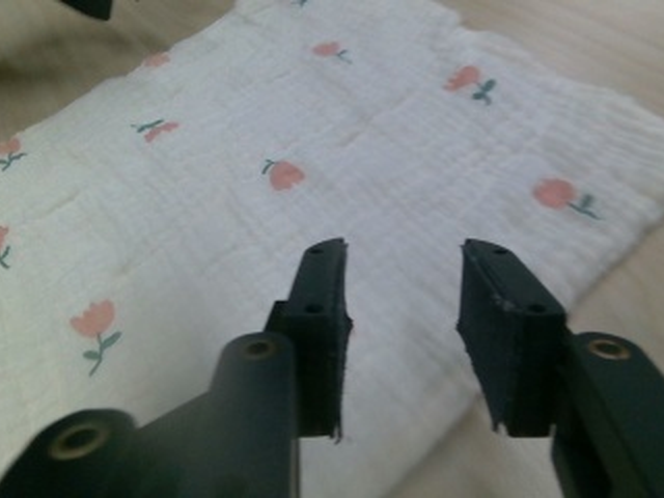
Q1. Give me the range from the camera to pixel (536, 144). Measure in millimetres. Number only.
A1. 185

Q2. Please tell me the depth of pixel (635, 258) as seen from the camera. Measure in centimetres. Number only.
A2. 15

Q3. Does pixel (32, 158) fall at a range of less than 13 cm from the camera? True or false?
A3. false

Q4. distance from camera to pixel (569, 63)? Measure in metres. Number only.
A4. 0.21

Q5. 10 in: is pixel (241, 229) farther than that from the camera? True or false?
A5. false

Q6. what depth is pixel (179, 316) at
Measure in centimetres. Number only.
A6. 18

